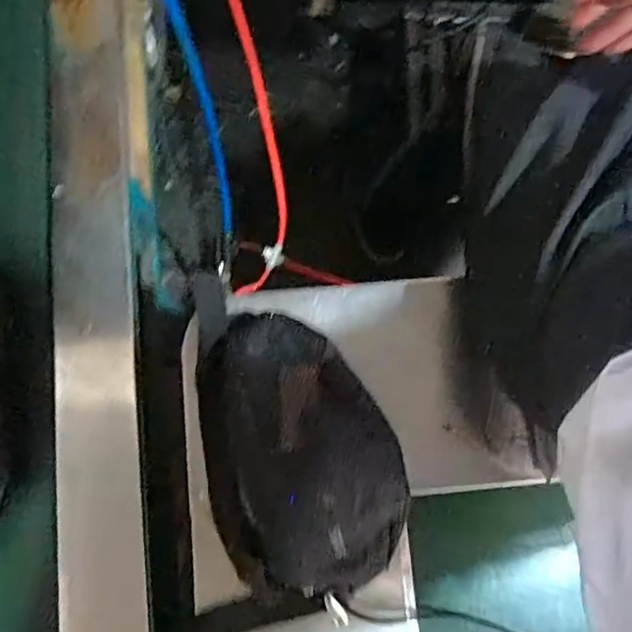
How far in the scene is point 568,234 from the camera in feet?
1.685

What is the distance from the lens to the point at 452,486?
598 mm

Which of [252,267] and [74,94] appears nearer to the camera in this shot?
[74,94]

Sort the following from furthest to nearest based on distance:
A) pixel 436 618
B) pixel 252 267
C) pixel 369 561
pixel 252 267 → pixel 436 618 → pixel 369 561

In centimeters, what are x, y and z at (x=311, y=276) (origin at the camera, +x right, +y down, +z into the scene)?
(-0.8, -6.9, 104.6)

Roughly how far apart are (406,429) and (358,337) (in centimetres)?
10.7

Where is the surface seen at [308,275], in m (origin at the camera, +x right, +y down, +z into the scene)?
(-0.013, -0.070, 1.040)

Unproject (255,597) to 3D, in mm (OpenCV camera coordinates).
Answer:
(-58, 268, 561)

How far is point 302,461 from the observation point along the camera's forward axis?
0.545 metres

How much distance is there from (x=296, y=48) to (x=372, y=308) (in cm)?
112.6

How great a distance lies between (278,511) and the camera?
0.544 meters

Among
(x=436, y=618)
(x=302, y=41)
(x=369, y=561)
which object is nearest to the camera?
(x=369, y=561)

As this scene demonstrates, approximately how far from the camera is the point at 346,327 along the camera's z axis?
62.8 cm

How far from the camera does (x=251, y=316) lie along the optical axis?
1.989ft

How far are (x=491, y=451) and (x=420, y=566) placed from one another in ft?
0.442

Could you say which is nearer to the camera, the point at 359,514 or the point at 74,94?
the point at 359,514

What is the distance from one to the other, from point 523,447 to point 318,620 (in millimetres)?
259

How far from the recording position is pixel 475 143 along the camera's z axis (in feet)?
2.628

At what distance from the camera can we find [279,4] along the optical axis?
1456mm

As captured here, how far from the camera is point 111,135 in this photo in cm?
68.6

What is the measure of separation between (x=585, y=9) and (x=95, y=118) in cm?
50.4

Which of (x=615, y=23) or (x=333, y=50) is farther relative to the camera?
(x=333, y=50)

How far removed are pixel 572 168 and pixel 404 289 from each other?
193 millimetres
